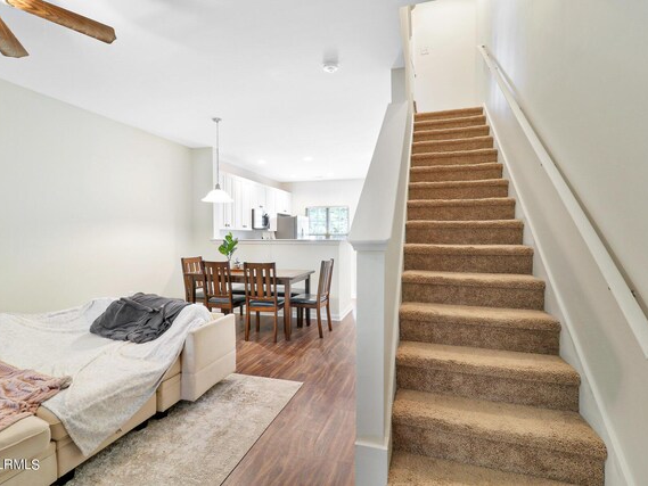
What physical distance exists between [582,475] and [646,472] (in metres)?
0.26

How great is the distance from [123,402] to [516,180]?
301 cm

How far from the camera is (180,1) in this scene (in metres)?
2.08

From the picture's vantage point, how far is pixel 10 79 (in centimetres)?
302

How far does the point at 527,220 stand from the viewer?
2187 mm

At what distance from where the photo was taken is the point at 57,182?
11.4 feet

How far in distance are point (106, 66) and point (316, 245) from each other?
10.9ft

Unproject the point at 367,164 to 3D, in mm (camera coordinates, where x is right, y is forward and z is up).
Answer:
(884, 6772, 1619)

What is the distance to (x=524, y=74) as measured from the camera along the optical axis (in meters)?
2.37

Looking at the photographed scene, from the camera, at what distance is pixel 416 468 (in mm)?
1361

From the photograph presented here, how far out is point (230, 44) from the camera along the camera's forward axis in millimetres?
2580

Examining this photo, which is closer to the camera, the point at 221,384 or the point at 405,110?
the point at 405,110

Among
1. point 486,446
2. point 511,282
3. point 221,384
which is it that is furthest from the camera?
point 221,384

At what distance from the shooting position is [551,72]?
6.19ft

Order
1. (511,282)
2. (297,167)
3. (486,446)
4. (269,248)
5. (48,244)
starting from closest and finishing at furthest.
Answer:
(486,446), (511,282), (48,244), (269,248), (297,167)

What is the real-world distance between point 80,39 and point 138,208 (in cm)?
245

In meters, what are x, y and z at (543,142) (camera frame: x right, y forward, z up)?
(1.30, 1.98, 0.60)

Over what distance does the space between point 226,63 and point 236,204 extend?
3.60 meters

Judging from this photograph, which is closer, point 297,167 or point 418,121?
point 418,121

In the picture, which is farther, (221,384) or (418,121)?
(418,121)

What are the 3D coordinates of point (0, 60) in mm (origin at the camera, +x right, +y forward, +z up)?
(-2755, 2713, 1551)

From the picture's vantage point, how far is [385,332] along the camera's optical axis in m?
1.42

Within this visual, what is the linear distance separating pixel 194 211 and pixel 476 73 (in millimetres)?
4726
